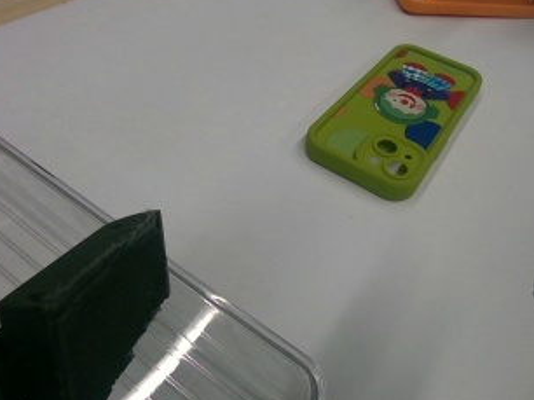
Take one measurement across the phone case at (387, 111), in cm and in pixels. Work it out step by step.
Physical size ≈ 7.5 cm
Opposite edges: (352, 89), (444, 146)
Size in pixels = √((444 - 352)² + (146 - 89)²) = 108 px
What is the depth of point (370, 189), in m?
0.22
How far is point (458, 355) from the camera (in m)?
0.17
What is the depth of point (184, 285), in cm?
17.6
